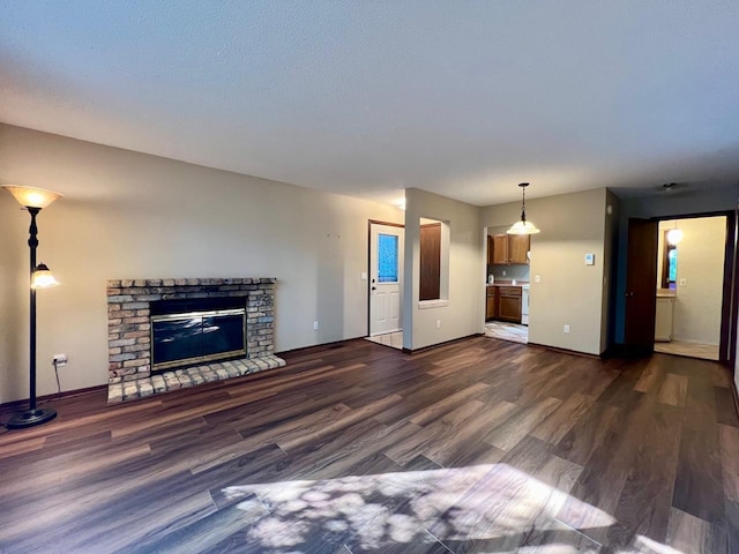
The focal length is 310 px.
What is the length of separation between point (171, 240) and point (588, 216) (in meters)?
5.86

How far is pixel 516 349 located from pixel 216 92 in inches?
208

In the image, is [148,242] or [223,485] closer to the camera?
[223,485]

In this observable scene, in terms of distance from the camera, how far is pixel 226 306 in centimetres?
420

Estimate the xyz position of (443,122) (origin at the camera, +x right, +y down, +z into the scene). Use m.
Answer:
(0.63, -1.31, 2.63)

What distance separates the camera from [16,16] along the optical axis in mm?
1563

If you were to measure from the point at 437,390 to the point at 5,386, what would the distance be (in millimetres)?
4189

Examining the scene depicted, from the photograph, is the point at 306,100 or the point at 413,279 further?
the point at 413,279

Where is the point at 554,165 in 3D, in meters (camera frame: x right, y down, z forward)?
(2.17, -1.30, 3.63)

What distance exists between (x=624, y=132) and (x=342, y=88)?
250 centimetres

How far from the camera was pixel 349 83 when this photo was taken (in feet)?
6.86

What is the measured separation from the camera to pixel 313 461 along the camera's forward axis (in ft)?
7.18

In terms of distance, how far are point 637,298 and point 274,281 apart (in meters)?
5.94

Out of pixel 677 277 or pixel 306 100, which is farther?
pixel 677 277

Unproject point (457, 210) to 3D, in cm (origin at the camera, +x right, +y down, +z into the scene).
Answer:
(160, -120, 562)

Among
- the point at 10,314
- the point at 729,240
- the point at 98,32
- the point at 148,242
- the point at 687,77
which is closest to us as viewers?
the point at 98,32

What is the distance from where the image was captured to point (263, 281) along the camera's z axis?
444 cm

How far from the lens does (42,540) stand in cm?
154

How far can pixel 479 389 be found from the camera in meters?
3.49

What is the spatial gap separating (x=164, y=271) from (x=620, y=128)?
488cm

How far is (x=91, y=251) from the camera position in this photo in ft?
10.7

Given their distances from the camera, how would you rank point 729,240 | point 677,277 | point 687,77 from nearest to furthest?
point 687,77 < point 729,240 < point 677,277

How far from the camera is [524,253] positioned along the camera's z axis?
762 cm
